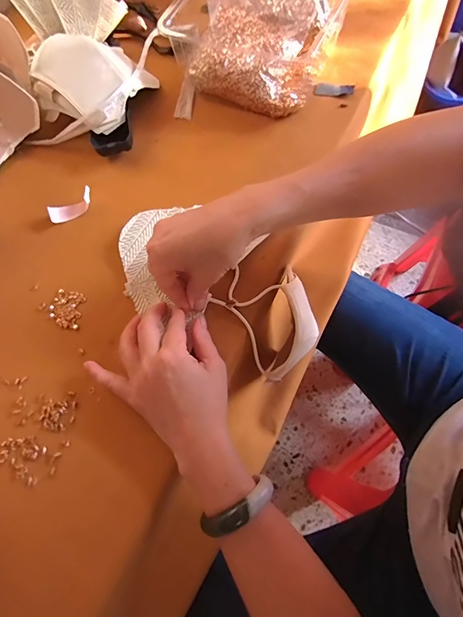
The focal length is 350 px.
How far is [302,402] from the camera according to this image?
0.999 metres

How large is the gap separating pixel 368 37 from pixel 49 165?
1.484ft

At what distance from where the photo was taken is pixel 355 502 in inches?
24.81

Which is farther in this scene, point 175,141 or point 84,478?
point 175,141

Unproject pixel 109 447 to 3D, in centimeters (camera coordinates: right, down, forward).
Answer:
(-11.8, 13.5, 34.0)

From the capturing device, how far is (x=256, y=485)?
0.301m

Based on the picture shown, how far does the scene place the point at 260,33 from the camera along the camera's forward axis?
425 millimetres

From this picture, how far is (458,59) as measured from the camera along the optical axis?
108.5 cm

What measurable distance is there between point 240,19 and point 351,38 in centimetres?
15.7

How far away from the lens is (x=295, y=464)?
945 mm

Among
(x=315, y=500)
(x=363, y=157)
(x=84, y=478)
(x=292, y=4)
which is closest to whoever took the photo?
(x=363, y=157)

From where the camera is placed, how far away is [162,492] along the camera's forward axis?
330 millimetres

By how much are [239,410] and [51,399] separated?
22.1 centimetres

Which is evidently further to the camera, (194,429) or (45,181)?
(45,181)

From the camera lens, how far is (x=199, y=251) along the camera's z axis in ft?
0.966

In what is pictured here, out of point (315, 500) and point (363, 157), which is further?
point (315, 500)

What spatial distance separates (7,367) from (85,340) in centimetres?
8.5

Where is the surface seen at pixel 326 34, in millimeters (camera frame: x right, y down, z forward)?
(122, -352, 450)

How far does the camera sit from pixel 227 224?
27.9 cm

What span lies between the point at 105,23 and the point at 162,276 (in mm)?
407

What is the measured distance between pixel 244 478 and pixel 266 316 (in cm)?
22.8

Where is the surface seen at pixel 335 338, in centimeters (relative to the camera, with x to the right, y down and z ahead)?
(14.7, 4.3, 49.5)

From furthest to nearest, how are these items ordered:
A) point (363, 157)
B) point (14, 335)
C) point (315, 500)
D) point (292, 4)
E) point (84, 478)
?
point (315, 500), point (292, 4), point (14, 335), point (84, 478), point (363, 157)
